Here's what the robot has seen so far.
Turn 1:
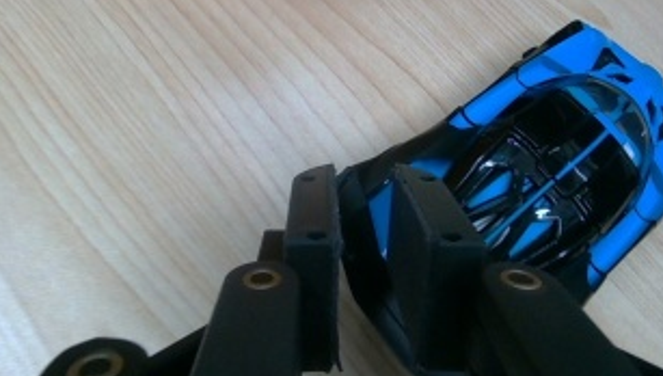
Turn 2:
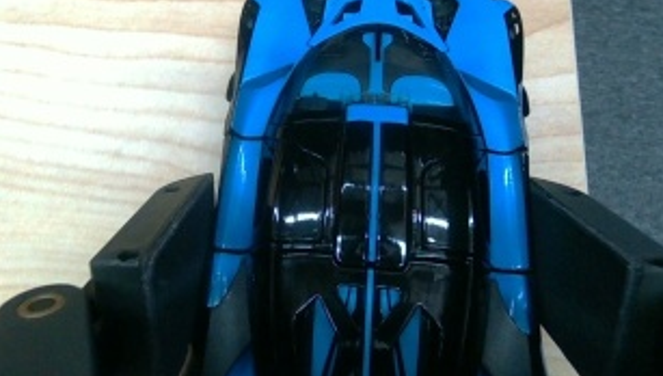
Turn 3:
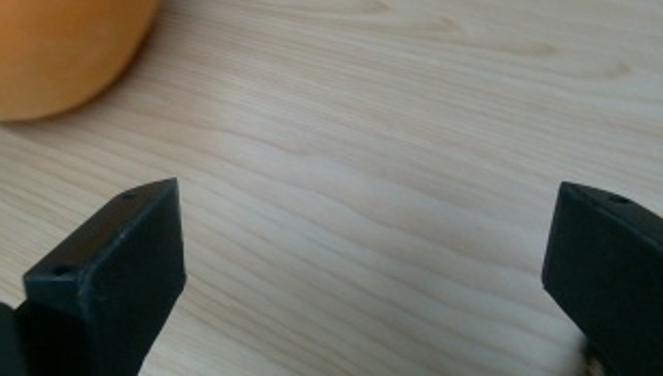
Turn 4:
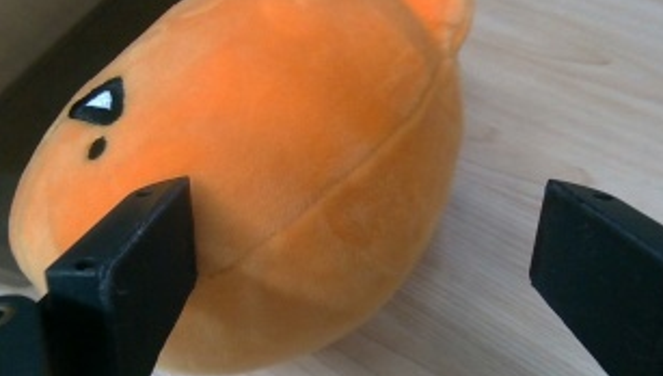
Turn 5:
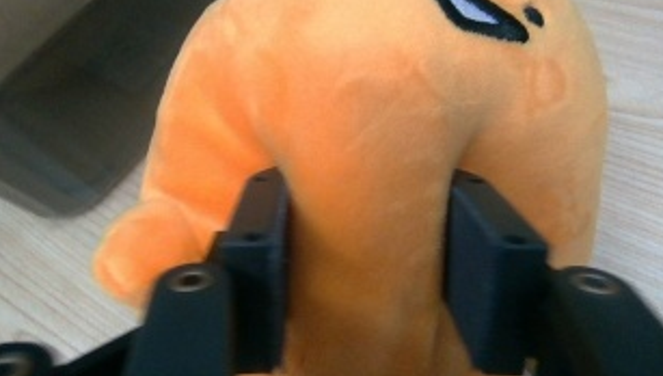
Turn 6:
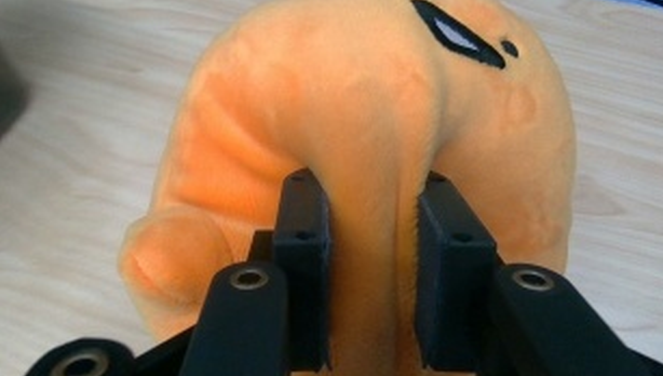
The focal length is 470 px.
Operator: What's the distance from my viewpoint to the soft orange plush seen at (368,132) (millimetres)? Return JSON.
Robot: {"value_mm": 95}
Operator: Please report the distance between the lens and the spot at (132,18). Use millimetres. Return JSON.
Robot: {"value_mm": 372}
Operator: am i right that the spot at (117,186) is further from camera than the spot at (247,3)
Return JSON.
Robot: {"value": false}
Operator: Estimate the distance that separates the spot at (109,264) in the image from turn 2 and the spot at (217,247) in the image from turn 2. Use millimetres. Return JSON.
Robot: {"value_mm": 21}
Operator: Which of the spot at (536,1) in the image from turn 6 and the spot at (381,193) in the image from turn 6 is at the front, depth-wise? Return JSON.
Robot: {"value": "spot at (381,193) in the image from turn 6"}
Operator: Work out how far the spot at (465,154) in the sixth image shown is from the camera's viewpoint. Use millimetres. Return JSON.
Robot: {"value_mm": 120}
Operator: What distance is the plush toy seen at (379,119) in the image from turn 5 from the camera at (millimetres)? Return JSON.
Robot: {"value_mm": 87}
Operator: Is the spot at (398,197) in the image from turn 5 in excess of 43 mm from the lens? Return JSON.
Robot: {"value": true}
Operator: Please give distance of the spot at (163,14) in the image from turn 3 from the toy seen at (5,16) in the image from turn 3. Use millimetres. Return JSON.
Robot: {"value_mm": 106}
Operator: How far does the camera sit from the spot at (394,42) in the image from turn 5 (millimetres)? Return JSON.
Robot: {"value_mm": 89}
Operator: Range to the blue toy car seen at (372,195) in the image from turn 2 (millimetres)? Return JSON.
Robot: {"value_mm": 82}
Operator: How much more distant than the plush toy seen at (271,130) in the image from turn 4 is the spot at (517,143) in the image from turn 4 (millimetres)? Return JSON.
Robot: {"value_mm": 116}
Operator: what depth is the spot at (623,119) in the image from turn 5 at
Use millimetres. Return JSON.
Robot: {"value_mm": 197}
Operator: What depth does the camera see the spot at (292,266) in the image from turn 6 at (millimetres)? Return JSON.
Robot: {"value_mm": 76}
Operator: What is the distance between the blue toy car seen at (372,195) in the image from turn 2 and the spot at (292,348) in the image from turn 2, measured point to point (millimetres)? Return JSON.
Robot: {"value_mm": 29}
